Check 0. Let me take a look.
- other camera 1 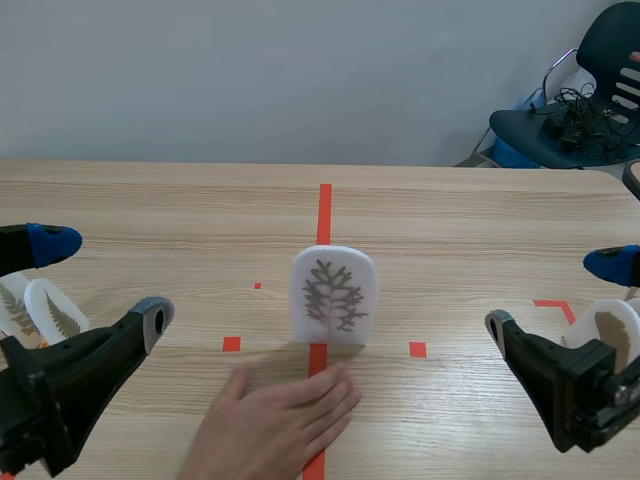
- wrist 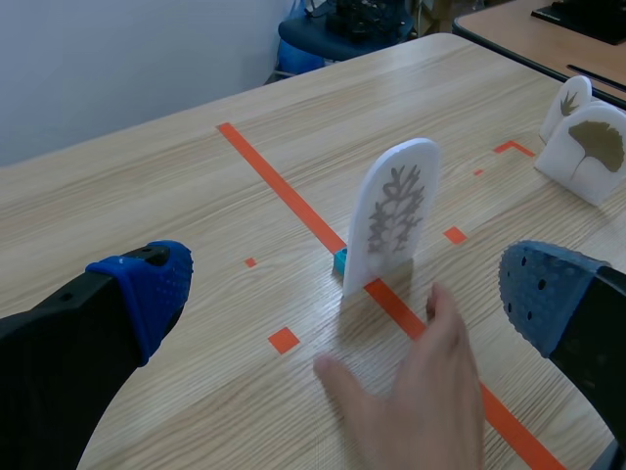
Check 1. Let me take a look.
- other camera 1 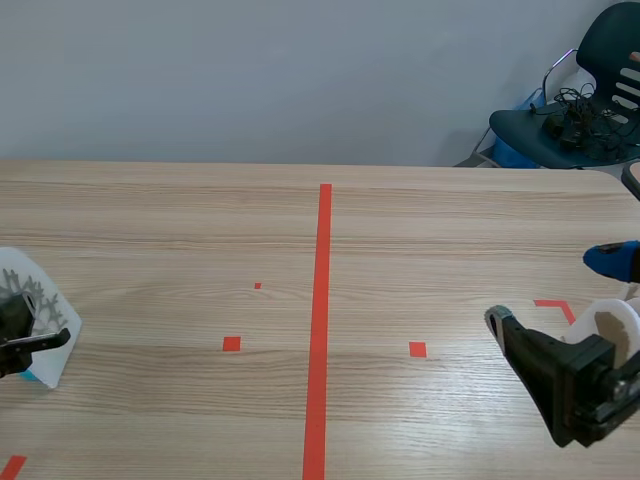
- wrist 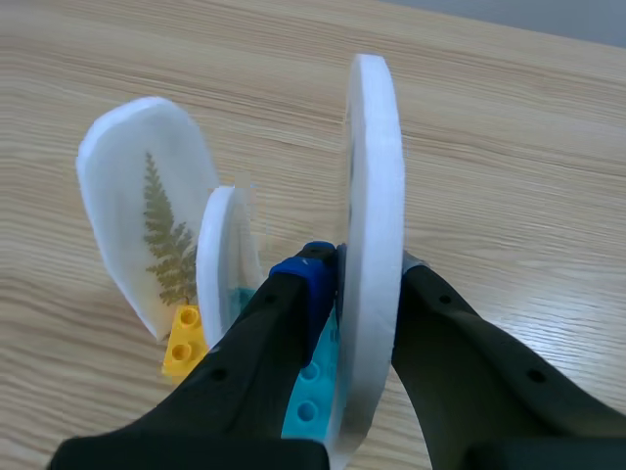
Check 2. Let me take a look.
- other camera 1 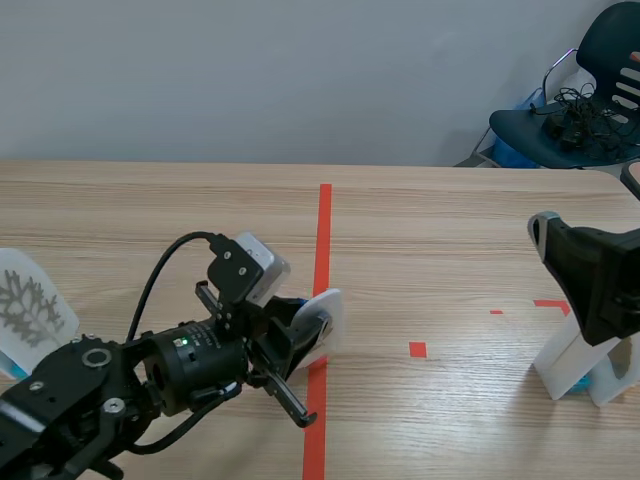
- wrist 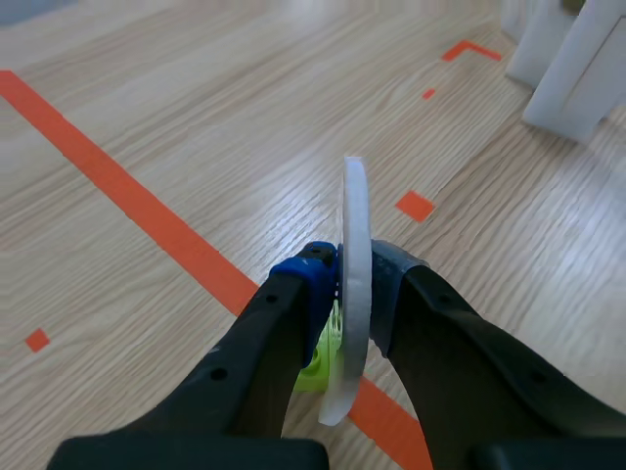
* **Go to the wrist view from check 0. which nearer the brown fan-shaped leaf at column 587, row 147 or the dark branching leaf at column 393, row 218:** dark branching leaf
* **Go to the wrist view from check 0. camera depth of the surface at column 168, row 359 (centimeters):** 32.0
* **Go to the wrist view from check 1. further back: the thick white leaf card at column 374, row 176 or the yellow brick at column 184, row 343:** yellow brick
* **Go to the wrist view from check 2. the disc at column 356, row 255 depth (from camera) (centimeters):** 11.8
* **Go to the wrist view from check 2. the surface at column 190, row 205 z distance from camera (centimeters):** 23.7
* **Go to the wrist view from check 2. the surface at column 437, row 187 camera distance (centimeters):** 25.0
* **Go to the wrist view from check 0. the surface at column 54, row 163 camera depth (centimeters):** 47.8
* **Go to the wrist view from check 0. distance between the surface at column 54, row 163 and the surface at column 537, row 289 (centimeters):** 55.4
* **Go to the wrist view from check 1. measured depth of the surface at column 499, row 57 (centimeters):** 37.0
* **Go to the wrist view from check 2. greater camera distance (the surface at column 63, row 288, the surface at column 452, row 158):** surface at column 452, row 158
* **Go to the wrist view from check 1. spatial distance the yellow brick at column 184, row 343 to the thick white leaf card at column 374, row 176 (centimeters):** 11.5
